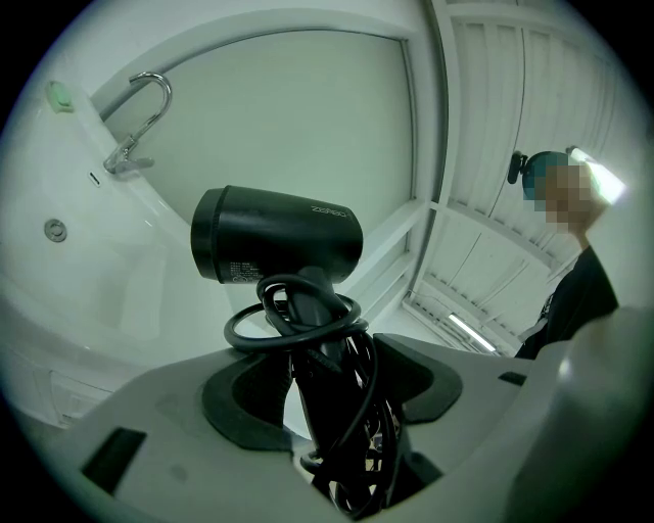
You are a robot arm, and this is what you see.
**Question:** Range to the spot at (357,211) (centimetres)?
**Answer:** 112.8 centimetres

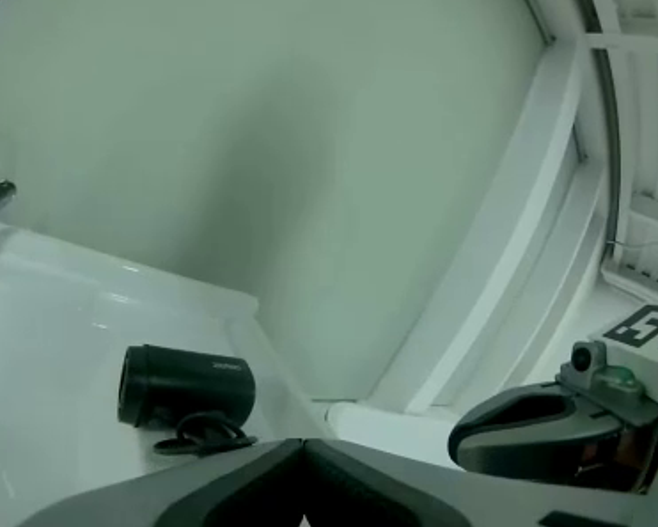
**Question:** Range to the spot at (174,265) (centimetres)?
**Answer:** 51.4 centimetres

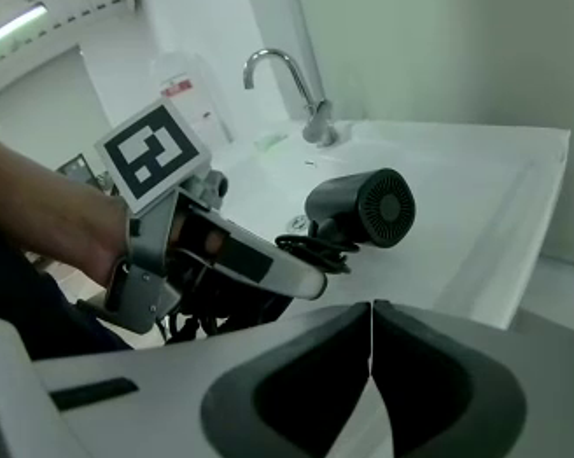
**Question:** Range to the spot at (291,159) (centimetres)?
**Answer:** 67.9 centimetres

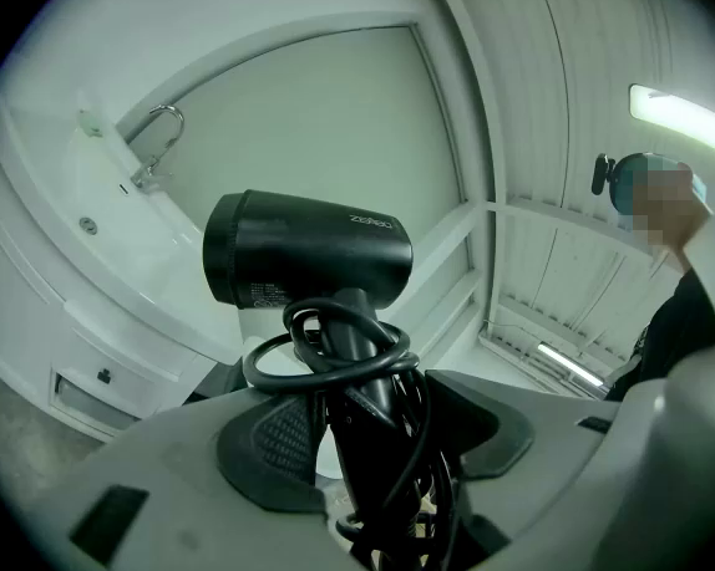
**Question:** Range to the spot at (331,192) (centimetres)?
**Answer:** 91.8 centimetres

